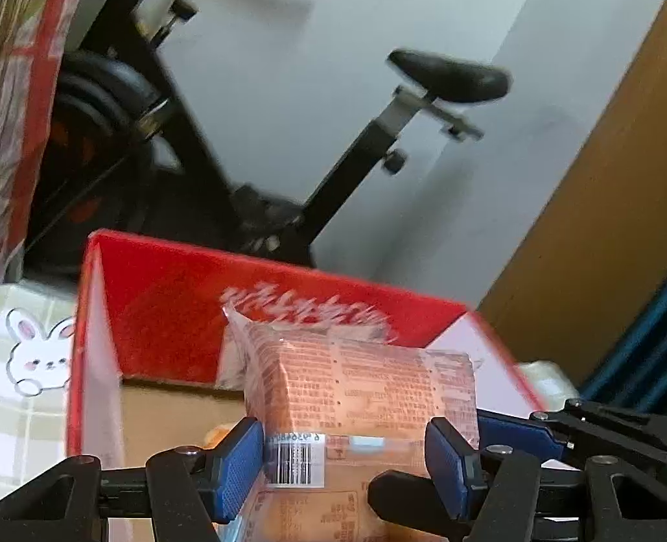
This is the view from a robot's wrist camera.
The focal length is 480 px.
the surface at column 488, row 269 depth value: 92.2 centimeters.
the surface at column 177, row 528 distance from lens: 6.7 centimeters.
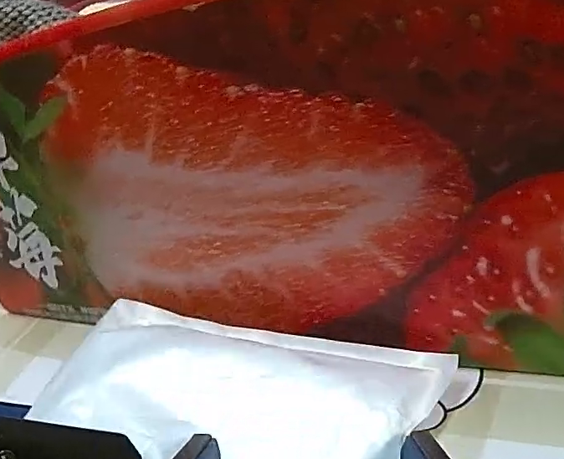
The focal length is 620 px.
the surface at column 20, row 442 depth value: 12.2 centimeters.
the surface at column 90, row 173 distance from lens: 21.6 centimeters.
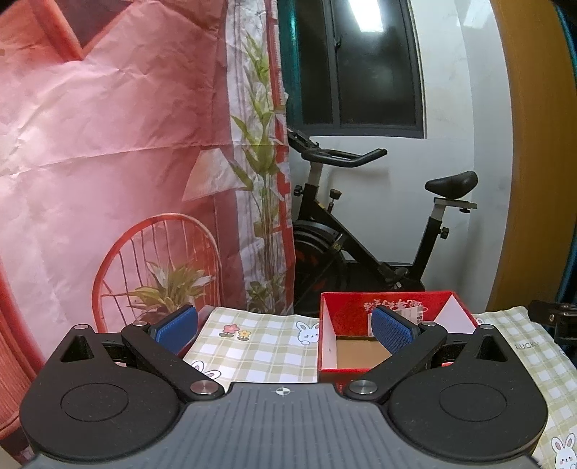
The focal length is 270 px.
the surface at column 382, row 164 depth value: 131.6 centimeters.
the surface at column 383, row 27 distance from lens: 113.1 centimeters.
